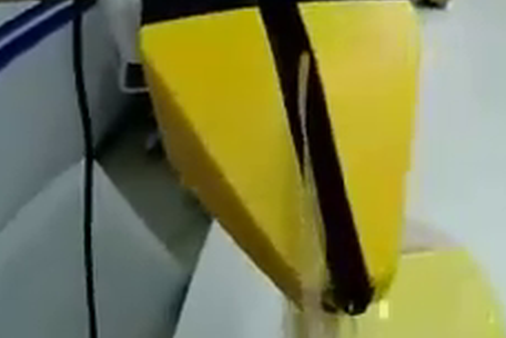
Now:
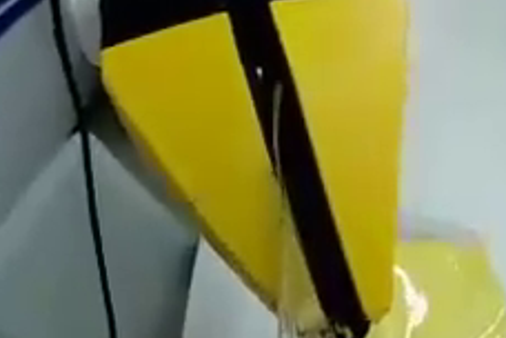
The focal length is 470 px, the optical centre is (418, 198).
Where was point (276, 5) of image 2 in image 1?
moved
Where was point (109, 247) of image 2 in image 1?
[102, 271]
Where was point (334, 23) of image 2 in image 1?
moved
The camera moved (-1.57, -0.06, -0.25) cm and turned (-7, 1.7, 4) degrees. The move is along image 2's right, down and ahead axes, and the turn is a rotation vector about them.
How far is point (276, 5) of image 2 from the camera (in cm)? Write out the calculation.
In image 1: it moved, so can't triangulate
Estimated depth: about 9.0 cm
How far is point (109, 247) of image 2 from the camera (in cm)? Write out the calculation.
In image 1: (102, 271)
Lens distortion: too large to triangulate
Estimated depth: about 33.4 cm
